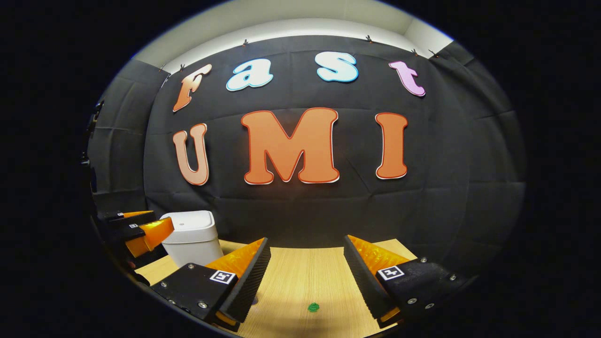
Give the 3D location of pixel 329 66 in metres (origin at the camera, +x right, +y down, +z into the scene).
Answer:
(0.151, -0.642, 0.600)

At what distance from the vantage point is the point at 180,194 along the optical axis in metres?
0.721

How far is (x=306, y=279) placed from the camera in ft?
1.493

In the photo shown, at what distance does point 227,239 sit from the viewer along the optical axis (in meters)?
0.743

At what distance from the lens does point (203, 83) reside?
2.045ft

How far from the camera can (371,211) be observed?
693 mm

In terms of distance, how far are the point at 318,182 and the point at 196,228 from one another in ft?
1.789

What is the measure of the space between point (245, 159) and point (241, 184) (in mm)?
142

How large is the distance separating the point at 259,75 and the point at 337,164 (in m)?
0.670

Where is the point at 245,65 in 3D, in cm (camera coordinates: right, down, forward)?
(-32.3, -70.6, 61.3)

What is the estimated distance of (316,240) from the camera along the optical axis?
0.724 meters

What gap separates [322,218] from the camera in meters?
0.704

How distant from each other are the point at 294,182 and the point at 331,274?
0.499 meters

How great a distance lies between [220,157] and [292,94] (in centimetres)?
50.4

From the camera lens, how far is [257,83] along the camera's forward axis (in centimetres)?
63.6

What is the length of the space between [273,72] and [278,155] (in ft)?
1.675

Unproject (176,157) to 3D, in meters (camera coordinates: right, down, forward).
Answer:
(-0.772, -0.107, 0.689)

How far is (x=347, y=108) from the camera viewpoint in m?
0.630
